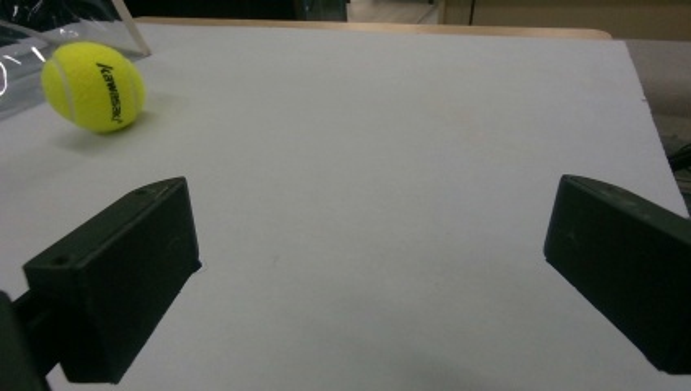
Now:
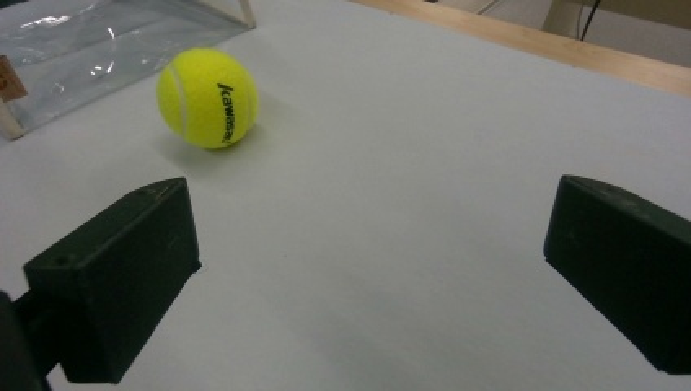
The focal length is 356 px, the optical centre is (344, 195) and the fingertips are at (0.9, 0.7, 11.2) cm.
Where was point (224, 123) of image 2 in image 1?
[108, 98]
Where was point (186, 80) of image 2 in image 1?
[65, 62]
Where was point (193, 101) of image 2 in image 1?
[74, 79]
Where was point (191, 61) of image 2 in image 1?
[69, 48]
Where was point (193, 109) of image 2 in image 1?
[75, 86]
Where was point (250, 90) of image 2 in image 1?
[131, 71]
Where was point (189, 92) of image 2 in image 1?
[69, 71]
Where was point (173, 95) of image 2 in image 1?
[55, 77]
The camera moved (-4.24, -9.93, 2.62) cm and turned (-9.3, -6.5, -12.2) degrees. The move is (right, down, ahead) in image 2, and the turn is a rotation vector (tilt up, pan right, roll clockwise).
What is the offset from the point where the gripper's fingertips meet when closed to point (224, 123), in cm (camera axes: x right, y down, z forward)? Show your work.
Same point in image 1: (108, 98)
Lens distortion: small
Without the rotation = (108, 98) rotated by (9.3, 6.5, 12.2) degrees = (180, -4)
Parallax in y = -4 − 123 = -127 px
Pixels from centre = -4 − 195 = -199 px
Depth = (focal length × move down − pixels from centre × move ahead) ÷ parallax = (356 × (-9.93) − (-199) × 2.62) ÷ (-127) = (-3535.08 − (-521.38)) ÷ (-127) = -3013.7 ÷ (-127) = 23.7 cm
Right of the camera = (x − centre x) × depth ÷ focal length = (224 − 344) × 23.7 ÷ 356 = -8.0 cm
Down from the camera = (y − centre y) × depth ÷ focal length = (123 − 195) × 23.7 ÷ 356 = -4.8 cm
Offset = (right, down, depth) − fingertips = (-8.0, -4.8, 23.7) − (0.9, 0.7, 11.2) = (-8.9, -5.5, 12.5) cm
Between the fingers? no
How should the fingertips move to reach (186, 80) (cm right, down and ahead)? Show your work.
Same point in image 1: (65, 62)
Lens distortion: small
Without the rotation = (65, 62) rotated by (9.3, 6.5, 12.2) degrees = (144, -49)
Parallax in y = -49 − 80 = -129 px
Pixels from centre = -49 − 195 = -244 px
Depth = (focal length × move down − pixels from centre × move ahead) ÷ parallax = (356 × (-9.93) − (-244) × 2.62) ÷ (-129) = (-3535.08 − (-639.28)) ÷ (-129) = -2895.8 ÷ (-129) = 22.4 cm
Right of the camera = (x − centre x) × depth ÷ focal length = (186 − 344) × 22.4 ÷ 356 = -9.9 cm
Down from the camera = (y − centre y) × depth ÷ focal length = (80 − 195) × 22.4 ÷ 356 = -7.2 cm
Offset = (right, down, depth) − fingertips = (-9.9, -7.2, 22.4) − (0.9, 0.7, 11.2) = (-10.8, -7.9, 11.2) cm
Between the fingers? no
